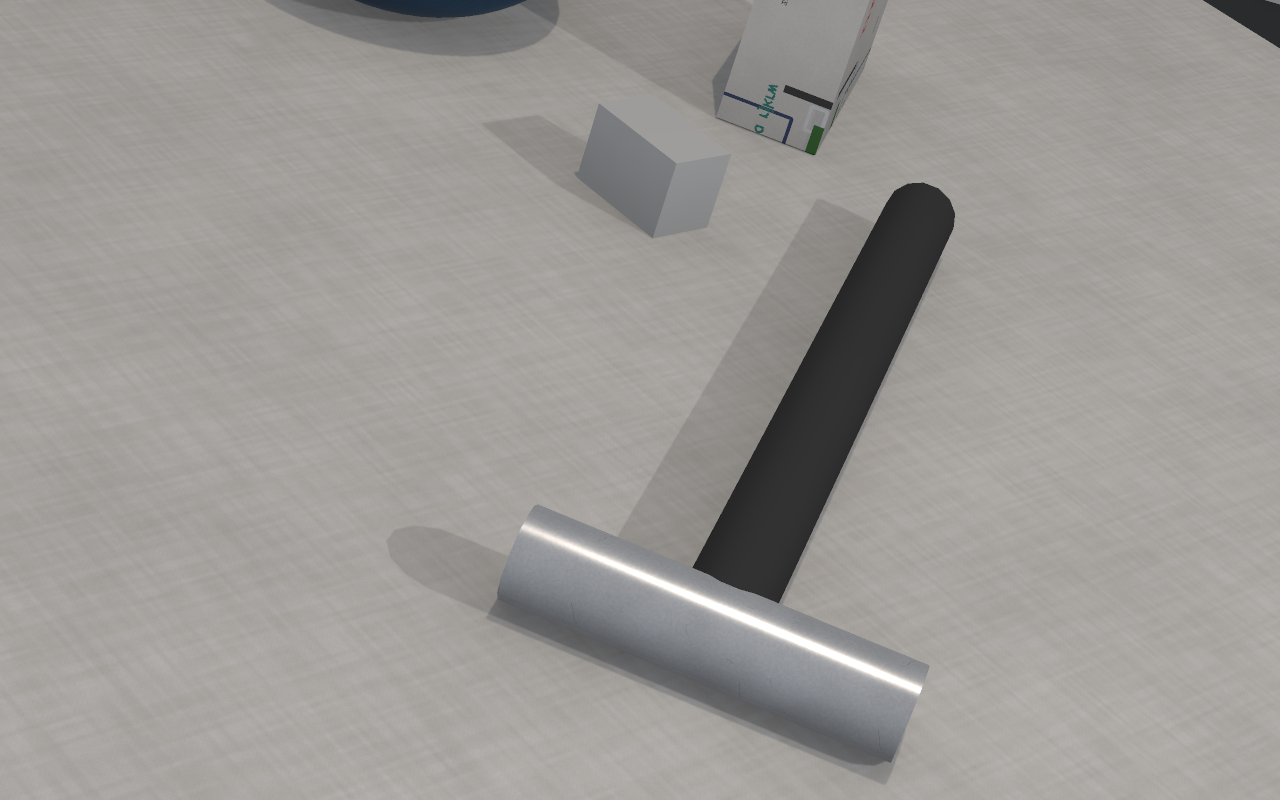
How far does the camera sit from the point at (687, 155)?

I'd say 34.9 inches.

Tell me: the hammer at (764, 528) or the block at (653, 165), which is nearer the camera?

Pretty sure it's the hammer.

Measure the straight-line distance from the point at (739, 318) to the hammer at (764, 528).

Approximately 6.2 inches.

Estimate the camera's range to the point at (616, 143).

I'd estimate 35.4 inches.

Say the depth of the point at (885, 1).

That's 40.6 inches.

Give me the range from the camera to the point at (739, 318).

Somewhere near 34.1 inches.

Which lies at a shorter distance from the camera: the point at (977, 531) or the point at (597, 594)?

That would be the point at (597, 594).

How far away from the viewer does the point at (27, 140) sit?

The camera is 32.9 inches from the point at (27, 140).

